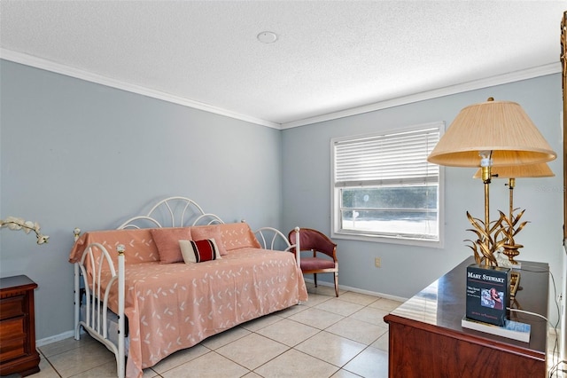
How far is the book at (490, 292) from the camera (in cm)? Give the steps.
Opposite edges: (487, 266), (487, 324)
Real span: about 18.9 cm
Span in pixels = 324 - 266 = 58 px
Focal length: about 310 px
Depth = focal length * real span / span in pixels = 310 * 18.9 / 58 = 101.0 cm
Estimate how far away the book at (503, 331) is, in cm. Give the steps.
Opposite edges: (462, 319), (530, 335)
Real span: about 22.7 cm
Span in pixels = sqrt((530 - 462)^2 + (335 - 319)^2) = 70 px
Depth = focal length * real span / span in pixels = 310 * 22.7 / 70 = 100.5 cm
